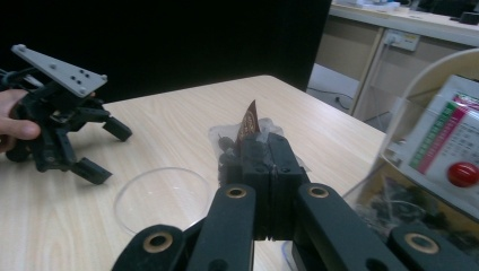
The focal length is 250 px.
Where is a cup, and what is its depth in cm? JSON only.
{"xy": [160, 200], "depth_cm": 29.4}
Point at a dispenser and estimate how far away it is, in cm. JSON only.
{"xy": [446, 147], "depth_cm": 17.3}
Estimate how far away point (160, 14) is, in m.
0.775
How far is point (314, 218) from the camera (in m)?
0.061
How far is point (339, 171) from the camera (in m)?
0.367
